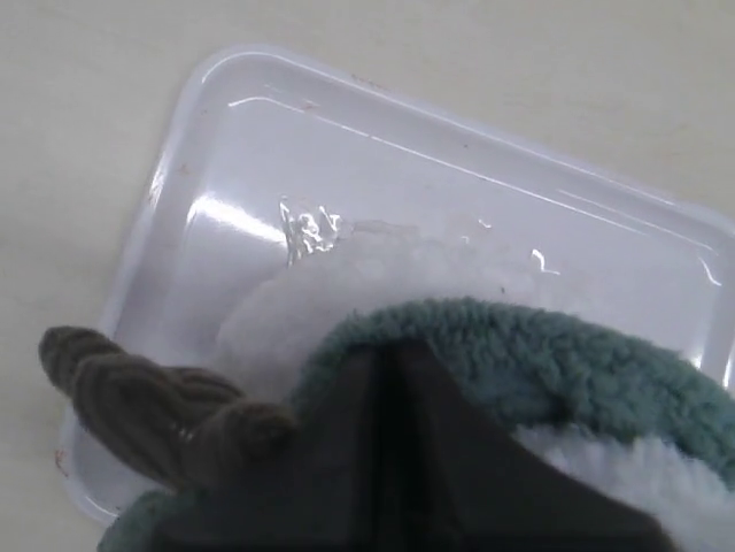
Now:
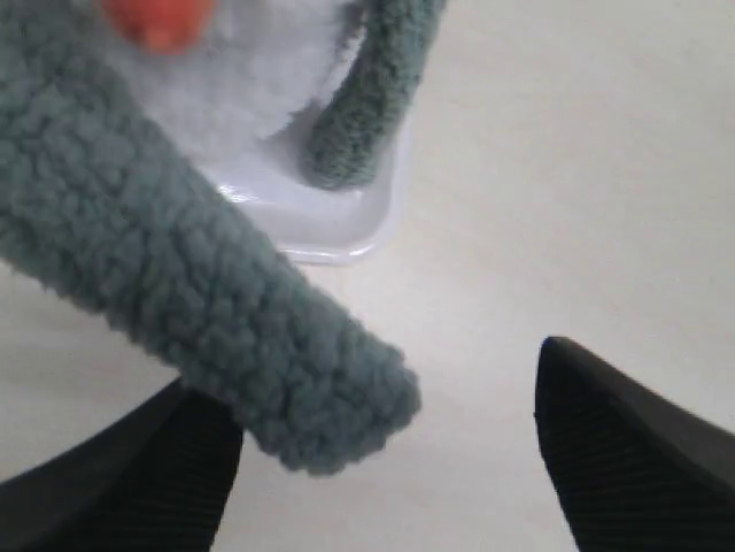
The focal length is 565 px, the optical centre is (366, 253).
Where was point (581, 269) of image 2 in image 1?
out of view
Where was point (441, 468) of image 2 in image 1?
out of view
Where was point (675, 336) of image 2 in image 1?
out of view
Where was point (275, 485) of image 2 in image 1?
out of view
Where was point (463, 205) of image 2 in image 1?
out of view
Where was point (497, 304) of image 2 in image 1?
out of view
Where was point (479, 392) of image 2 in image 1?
out of view
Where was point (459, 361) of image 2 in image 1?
out of view
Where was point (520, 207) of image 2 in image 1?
out of view
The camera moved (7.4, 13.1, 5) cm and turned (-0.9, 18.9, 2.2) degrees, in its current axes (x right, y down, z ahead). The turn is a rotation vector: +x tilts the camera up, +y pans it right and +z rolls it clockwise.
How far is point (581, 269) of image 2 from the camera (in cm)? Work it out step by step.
Match in image 1: out of view, so can't triangulate
Depth by eye ≈ 31.2 cm
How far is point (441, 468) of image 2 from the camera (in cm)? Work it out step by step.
Match in image 1: out of view, so can't triangulate
Depth by eye ≈ 26.9 cm
